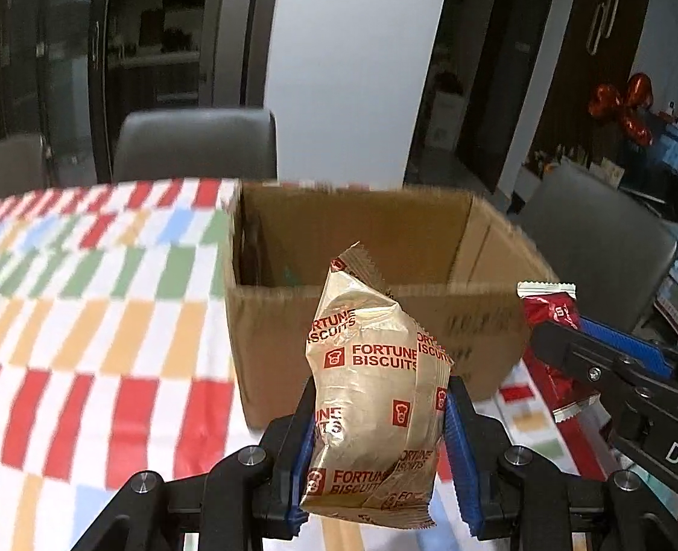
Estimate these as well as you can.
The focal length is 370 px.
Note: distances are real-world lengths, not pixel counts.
distance from point <605, 50> to point <523, 66>? A rough figure will do. Answer: Close to 72cm.
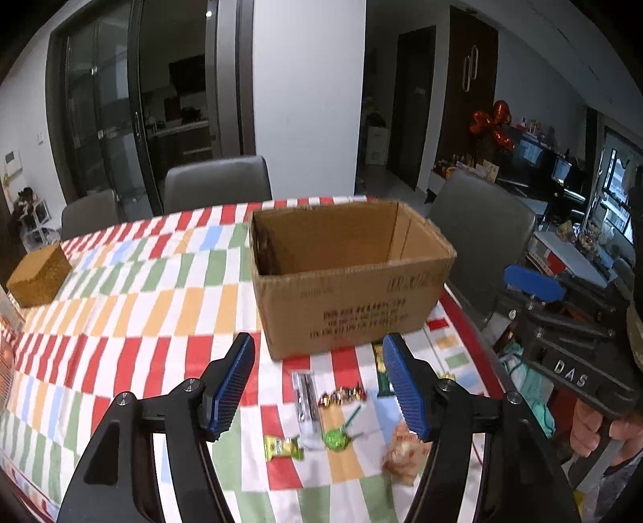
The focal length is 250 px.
distance from point <285, 65> to point <322, 348>? A rough figure will do. Answer: Close to 133cm.
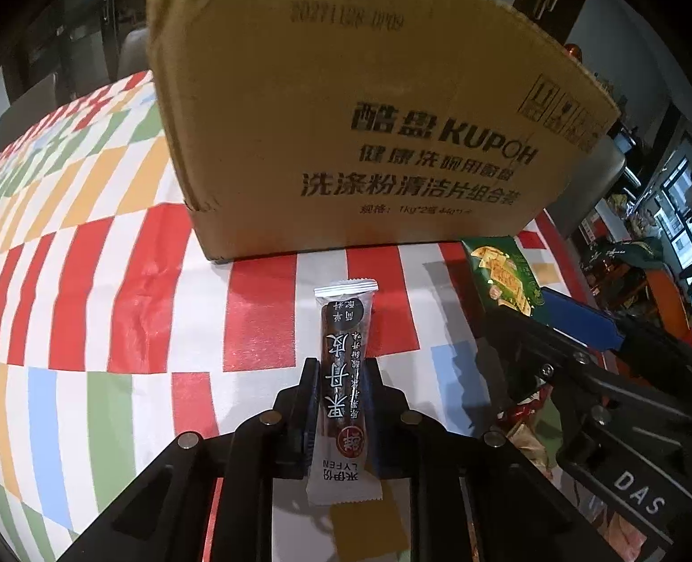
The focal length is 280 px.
distance from point <394, 335> to point <514, 220>? A rough figure will do. Answer: Close to 13cm.
